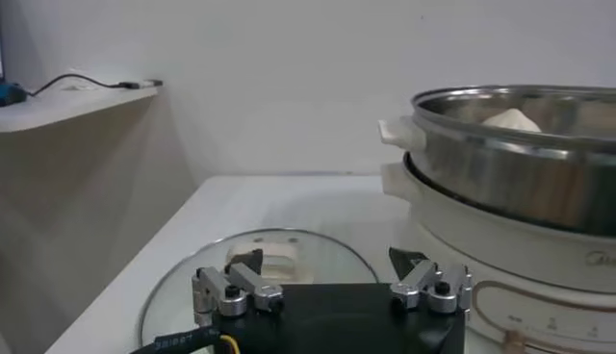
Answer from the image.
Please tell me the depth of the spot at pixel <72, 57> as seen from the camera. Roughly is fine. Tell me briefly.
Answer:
Somewhere near 682 millimeters.
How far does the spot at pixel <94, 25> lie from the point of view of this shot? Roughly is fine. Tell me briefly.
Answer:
About 653 millimeters from the camera.
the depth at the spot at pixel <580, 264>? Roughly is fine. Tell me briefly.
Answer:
Depth: 247 millimeters.
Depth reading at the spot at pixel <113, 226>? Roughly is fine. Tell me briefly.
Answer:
It's roughly 846 millimeters from the lens.
